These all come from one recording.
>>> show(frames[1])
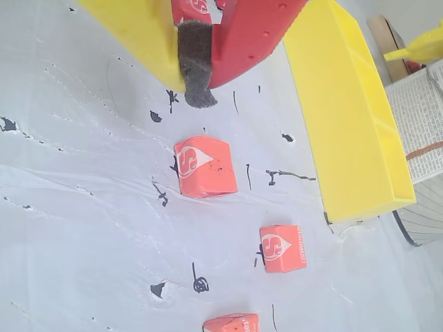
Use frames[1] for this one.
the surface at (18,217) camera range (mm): 116
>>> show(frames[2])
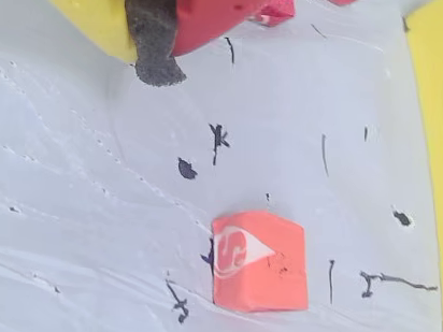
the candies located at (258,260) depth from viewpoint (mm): 270
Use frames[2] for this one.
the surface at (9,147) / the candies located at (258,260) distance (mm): 262
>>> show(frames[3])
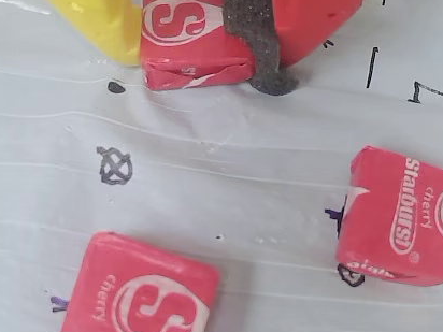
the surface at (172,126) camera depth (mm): 136
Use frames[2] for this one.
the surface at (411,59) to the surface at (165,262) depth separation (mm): 318
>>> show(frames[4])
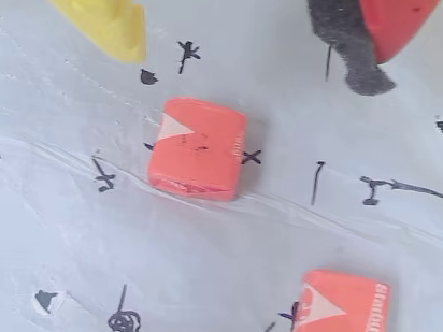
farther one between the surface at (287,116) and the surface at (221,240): surface at (287,116)
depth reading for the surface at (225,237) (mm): 169
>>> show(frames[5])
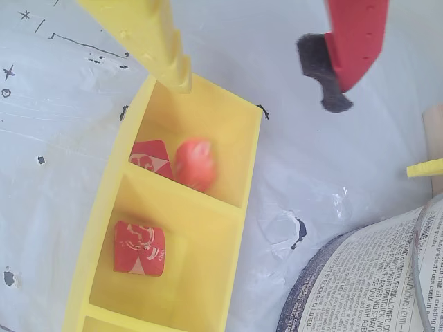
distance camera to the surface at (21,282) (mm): 109
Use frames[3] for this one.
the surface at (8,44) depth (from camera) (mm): 136
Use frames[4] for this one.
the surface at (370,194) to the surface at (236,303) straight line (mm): 113
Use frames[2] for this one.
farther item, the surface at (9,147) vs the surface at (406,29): surface at (406,29)
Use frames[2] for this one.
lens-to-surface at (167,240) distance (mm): 271
